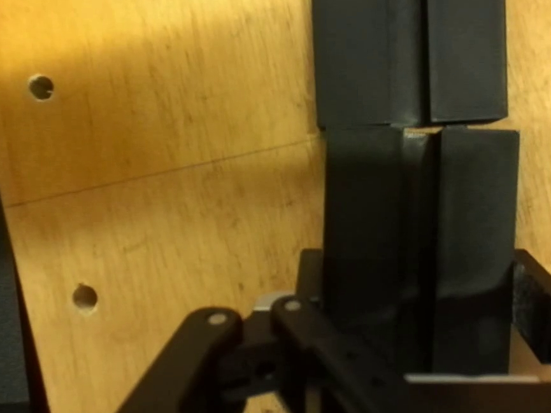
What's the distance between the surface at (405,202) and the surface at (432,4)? about 2.5 inches
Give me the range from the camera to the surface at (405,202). about 5.6 inches
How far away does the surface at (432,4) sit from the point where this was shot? about 5.6 inches
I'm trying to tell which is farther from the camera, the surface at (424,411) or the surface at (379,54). the surface at (379,54)
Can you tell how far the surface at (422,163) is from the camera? about 5.6 inches
